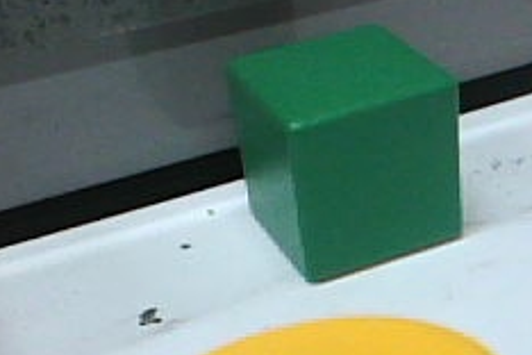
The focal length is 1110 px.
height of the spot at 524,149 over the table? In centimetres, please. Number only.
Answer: 0.0
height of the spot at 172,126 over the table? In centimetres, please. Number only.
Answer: 2.2
